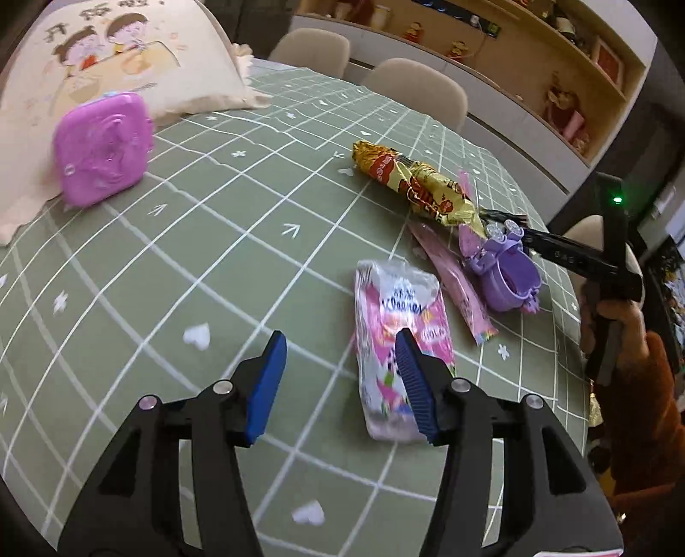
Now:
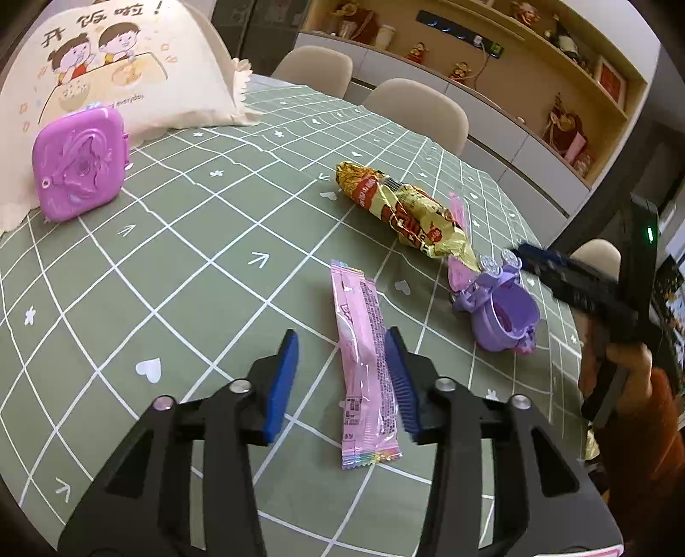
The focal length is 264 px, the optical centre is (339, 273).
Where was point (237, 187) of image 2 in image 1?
[261, 166]
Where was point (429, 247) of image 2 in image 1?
[443, 217]
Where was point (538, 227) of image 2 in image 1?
[538, 201]
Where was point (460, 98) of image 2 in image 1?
[458, 77]
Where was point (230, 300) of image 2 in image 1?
[269, 266]
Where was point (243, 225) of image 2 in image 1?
[272, 199]
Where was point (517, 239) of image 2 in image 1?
[518, 211]
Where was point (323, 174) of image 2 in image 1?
[338, 152]
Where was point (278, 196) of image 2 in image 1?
[300, 173]
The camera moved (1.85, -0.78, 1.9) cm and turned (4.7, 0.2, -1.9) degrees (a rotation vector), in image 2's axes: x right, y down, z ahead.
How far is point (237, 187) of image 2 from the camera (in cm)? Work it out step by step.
Match in image 1: (261, 166)
Lens distortion: too large to triangulate
Depth by eye ≈ 20.7 cm
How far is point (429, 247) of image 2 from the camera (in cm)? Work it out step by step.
Match in image 1: (443, 217)
Lens distortion: too large to triangulate
Depth by eye ≈ 17.5 cm
